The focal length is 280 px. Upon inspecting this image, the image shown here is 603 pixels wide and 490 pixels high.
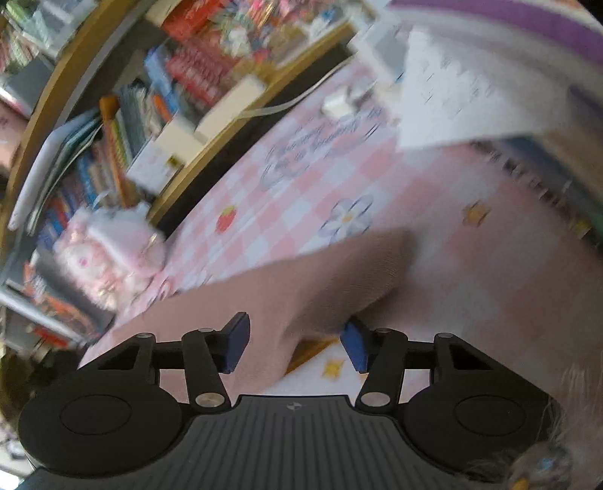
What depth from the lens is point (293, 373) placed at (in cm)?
16.3

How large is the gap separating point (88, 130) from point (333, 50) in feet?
1.35

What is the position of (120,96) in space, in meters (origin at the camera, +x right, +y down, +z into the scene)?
(-0.288, -0.262, 0.358)

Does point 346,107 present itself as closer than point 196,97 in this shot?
Yes

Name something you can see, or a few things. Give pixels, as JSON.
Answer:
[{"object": "brown sleeve", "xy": [301, 286]}]

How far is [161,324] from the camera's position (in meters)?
0.29

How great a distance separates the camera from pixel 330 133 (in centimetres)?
26.4

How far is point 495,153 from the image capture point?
5.27 inches

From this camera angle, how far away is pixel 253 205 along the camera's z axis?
29.5cm

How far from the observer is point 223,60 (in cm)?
35.3

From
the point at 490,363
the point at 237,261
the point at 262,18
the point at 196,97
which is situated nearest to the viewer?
the point at 490,363

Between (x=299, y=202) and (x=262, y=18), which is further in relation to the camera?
(x=262, y=18)

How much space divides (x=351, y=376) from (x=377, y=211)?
0.11 metres

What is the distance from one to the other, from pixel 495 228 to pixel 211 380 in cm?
14.8

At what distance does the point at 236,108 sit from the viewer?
0.37m

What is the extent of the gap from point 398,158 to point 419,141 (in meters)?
0.05

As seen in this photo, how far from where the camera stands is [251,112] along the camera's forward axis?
14.15 inches

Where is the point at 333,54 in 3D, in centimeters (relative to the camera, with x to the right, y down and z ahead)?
(6.1, -28.8, 33.5)
